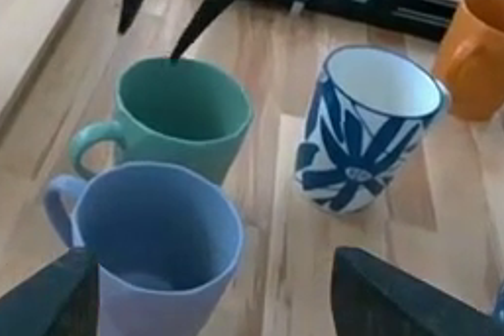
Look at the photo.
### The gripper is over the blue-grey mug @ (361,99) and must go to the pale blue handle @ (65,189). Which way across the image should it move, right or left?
Left.

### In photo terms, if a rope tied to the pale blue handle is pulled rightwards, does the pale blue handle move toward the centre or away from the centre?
Toward the centre.

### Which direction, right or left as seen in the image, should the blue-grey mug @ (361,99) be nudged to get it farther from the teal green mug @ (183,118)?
Right.

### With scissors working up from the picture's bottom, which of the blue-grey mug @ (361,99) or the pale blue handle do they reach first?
The pale blue handle.

